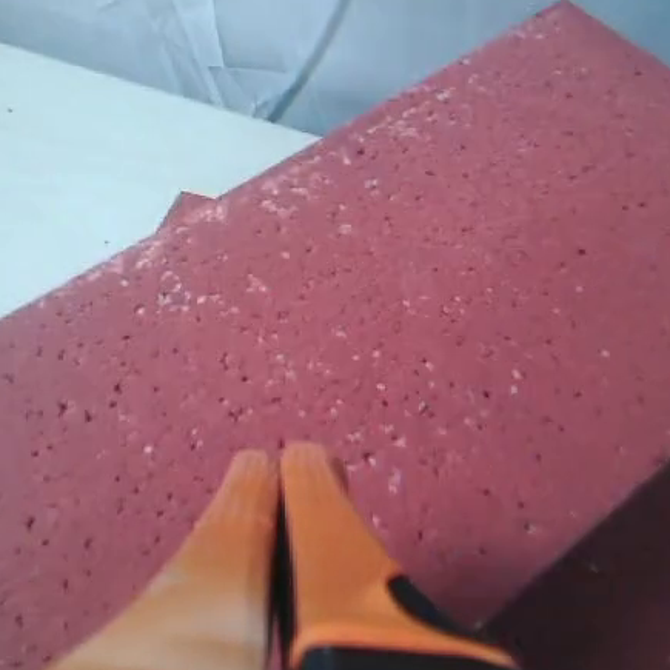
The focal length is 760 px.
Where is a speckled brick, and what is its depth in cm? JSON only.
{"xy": [499, 293], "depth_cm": 17.9}
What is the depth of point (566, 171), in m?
0.196
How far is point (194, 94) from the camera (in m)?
0.409
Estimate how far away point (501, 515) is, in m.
0.153
